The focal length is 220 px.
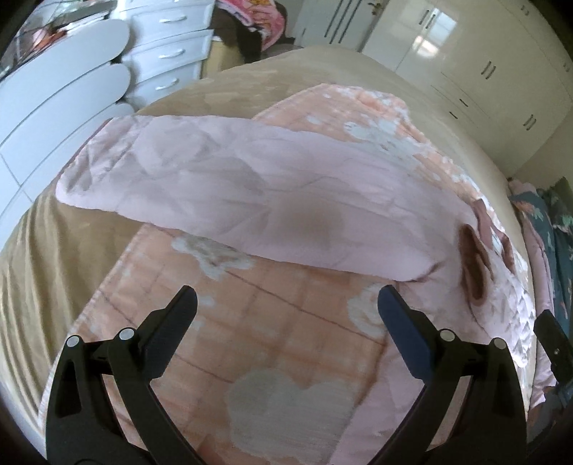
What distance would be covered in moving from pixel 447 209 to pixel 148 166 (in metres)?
0.40

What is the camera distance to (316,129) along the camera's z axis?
0.978 ft

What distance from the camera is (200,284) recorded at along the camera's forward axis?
6.14 inches

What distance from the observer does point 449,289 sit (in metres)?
0.21

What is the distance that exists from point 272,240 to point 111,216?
0.513ft

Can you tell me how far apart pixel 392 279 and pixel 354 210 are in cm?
7.8

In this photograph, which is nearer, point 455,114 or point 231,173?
point 231,173

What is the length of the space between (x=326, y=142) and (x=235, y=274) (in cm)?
18.3

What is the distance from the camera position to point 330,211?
186 mm

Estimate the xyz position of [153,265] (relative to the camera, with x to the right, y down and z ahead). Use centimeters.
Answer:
(-10.5, 2.7, 15.1)

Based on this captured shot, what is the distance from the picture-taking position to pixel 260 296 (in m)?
0.17

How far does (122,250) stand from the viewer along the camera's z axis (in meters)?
0.15

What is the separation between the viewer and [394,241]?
0.634 feet

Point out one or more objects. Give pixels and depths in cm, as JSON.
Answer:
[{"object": "peach floral blanket", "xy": [286, 322], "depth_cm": 16.6}]

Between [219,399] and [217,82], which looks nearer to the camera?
[219,399]

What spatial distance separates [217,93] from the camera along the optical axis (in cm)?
29.1

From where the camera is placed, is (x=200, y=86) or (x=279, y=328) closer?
(x=279, y=328)

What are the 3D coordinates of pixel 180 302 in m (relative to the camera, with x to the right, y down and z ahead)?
(-0.046, 0.031, 0.085)
